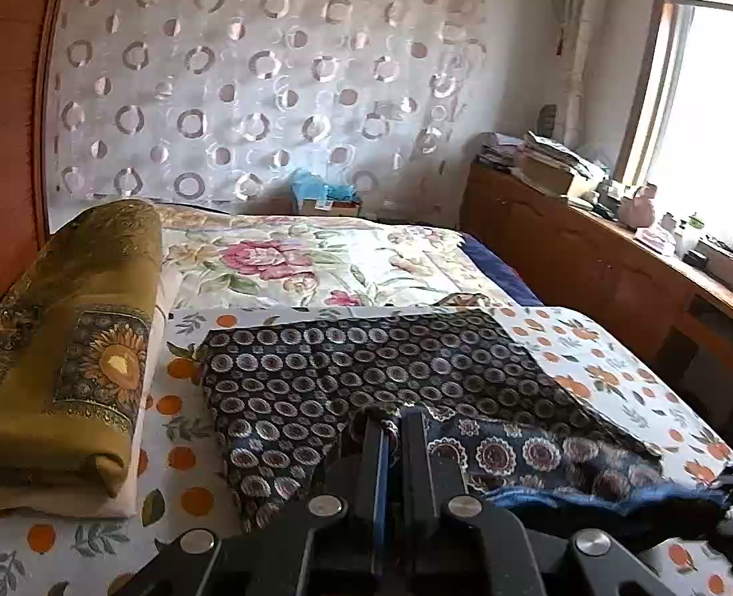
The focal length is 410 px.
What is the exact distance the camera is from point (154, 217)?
36.9 centimetres

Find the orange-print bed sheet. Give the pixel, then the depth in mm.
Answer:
[71,544], 154 mm

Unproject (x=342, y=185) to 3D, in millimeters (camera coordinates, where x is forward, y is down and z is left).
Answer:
(2165, -604, 135)

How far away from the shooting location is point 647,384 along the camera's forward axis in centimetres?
41.9

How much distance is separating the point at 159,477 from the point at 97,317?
11.6 centimetres

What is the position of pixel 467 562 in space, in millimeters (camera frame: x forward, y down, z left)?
(61, 46, -17)

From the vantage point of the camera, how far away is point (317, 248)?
1.29 meters

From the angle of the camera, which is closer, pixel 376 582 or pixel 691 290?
pixel 376 582

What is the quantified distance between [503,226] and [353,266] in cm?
120.1

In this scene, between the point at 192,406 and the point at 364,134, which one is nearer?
the point at 192,406

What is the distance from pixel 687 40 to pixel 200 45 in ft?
7.94

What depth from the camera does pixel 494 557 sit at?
0.185 ft

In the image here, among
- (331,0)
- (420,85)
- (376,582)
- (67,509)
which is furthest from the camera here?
(420,85)

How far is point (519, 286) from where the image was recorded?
1333mm

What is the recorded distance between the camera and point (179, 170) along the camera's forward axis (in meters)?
1.82

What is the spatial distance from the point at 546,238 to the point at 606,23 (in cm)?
138.1

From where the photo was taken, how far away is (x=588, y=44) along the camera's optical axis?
1.75 m

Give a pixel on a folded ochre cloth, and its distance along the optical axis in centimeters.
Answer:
(59,357), 21.7 centimeters

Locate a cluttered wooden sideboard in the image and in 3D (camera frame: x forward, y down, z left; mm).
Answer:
[608,271], at (1509, -124, -998)

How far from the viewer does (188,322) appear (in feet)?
1.20

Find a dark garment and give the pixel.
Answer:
(378, 357)
